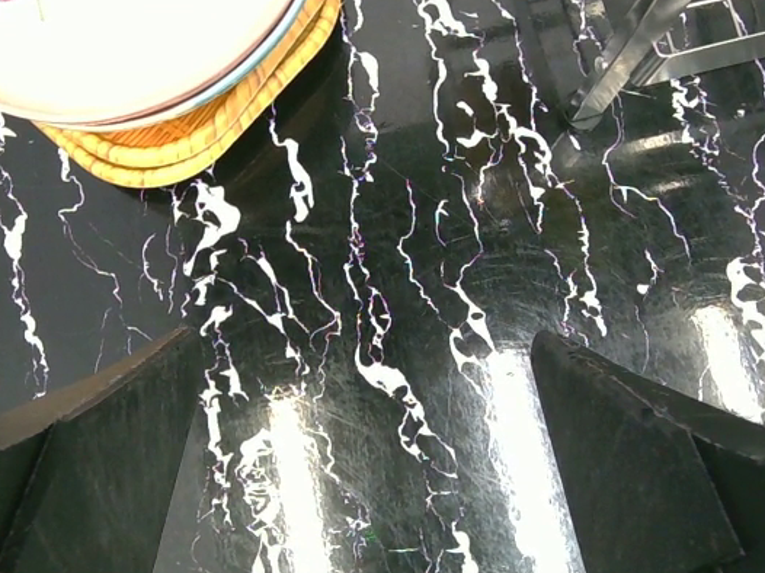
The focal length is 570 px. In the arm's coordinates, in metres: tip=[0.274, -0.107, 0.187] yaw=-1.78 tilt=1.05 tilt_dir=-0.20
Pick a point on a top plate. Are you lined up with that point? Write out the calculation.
Top plate: at (58, 21)
Going straight down, the gripper lands at: (383, 365)
Error right in the image ~ -0.154 m
Error up in the image ~ 0.159 m
Image right, in the arm's axes = (cos(yaw), sin(yaw)) = (cos(-1.78), sin(-1.78)) = (-0.208, -0.978)
Image up, in the arm's axes = (-sin(yaw), cos(yaw)) = (0.978, -0.208)
Move = error right * image right + error up * image up = -0.154 * (-0.208, -0.978) + 0.159 * (0.978, -0.208) = (0.188, 0.118) m
Target = tip + move = (0.274, -0.107) + (0.188, 0.118) = (0.462, 0.011) m
Distance to move = sqrt(0.188**2 + 0.118**2) = 0.222 m
Lined up (within 0.02 m)? 0.222 >= 0.02, so no
